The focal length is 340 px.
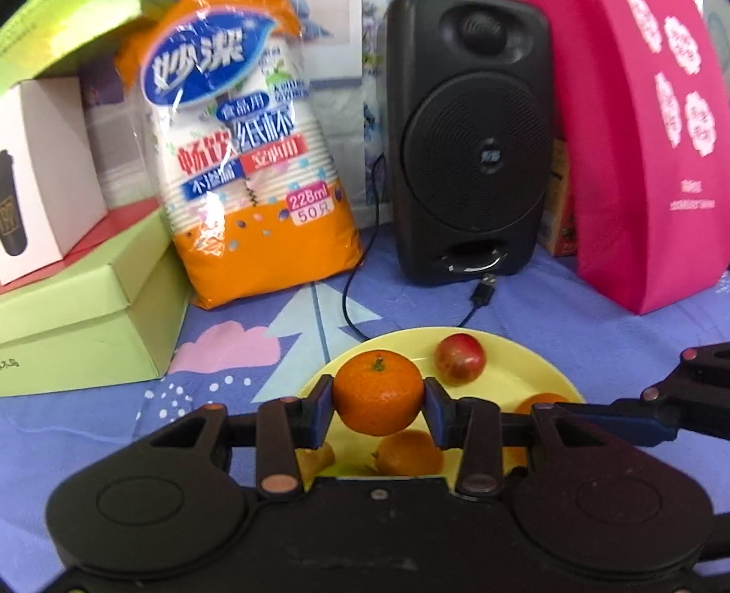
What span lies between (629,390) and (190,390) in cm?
30.7

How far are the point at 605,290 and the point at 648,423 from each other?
0.628 feet

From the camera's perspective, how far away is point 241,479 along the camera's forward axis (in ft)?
0.52

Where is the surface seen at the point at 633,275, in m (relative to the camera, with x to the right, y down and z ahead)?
(0.204, -0.017, 0.200)

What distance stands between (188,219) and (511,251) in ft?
0.84

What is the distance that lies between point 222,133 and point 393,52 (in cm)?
12.7

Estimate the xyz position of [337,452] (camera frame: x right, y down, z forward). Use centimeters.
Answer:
(-1.6, 8.5, 17.2)

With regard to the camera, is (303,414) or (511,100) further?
(511,100)

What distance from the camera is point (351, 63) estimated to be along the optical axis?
0.853 ft

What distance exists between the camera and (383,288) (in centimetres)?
27.6

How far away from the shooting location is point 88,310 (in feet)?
0.52

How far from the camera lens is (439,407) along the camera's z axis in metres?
0.11

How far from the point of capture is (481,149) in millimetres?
203

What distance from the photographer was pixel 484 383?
200mm

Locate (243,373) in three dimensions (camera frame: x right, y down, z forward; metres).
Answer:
(-0.082, 0.051, 0.216)

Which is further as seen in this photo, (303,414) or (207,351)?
(207,351)

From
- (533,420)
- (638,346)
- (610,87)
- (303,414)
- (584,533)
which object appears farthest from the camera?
(638,346)

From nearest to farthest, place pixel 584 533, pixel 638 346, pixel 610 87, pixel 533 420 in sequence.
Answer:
pixel 584 533
pixel 533 420
pixel 610 87
pixel 638 346

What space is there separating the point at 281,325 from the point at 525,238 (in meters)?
0.20

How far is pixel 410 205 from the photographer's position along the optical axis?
0.752 feet

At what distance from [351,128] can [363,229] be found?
10.7 centimetres

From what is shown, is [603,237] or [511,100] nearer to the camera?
[511,100]

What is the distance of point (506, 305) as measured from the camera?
9.89 inches
